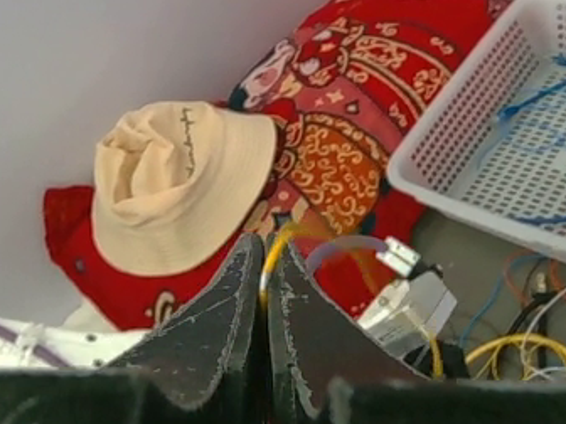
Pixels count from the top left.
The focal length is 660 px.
camera depth of the spot at column 106, row 47: 86.2 cm
further back: the spot at column 37, row 169 or the spot at column 497, row 318: the spot at column 37, row 169
the spot at column 24, row 14 camera depth: 77.7 cm
Euclidean distance the spot at column 37, row 169 to the spot at column 24, row 14: 20.0 cm
